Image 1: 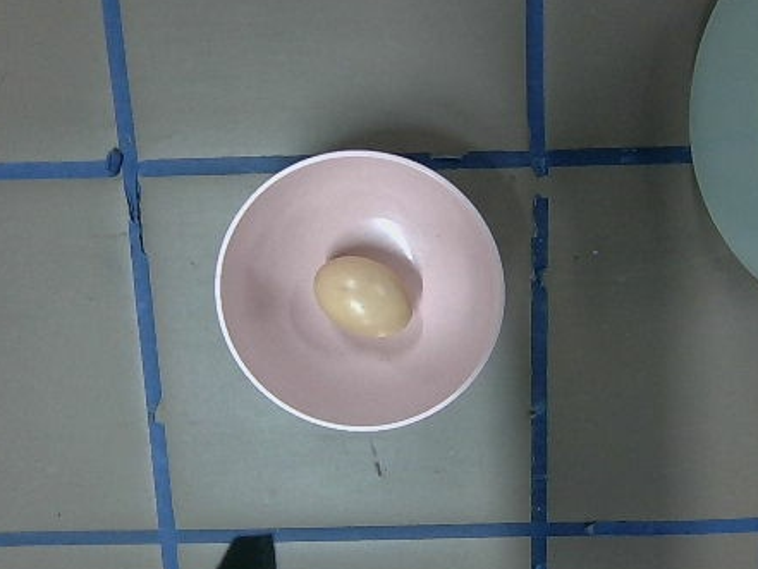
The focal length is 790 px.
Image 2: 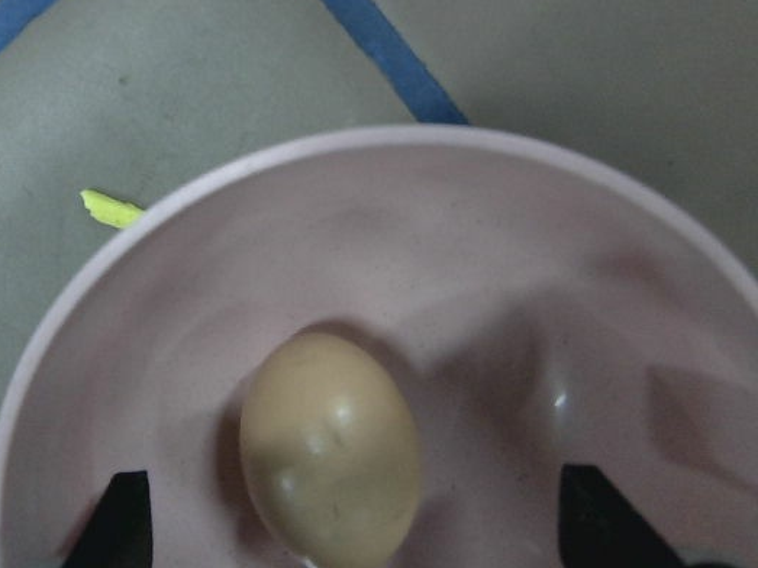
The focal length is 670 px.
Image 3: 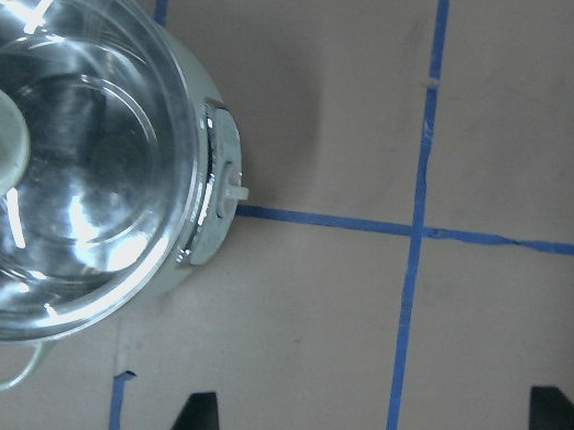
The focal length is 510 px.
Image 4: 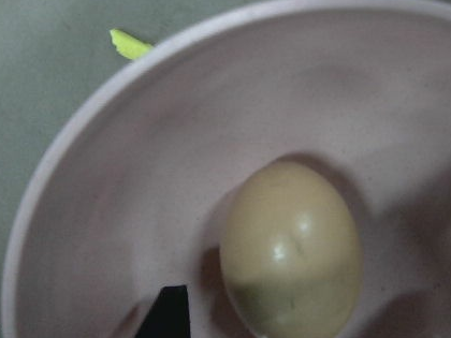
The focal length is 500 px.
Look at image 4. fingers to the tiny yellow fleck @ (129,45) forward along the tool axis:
1.3 centimeters
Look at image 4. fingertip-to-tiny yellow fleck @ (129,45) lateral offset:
6.8 centimeters left
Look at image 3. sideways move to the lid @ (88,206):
20.4 centimeters left
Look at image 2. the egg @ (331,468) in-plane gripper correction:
0.5 centimeters left; 0.8 centimeters up
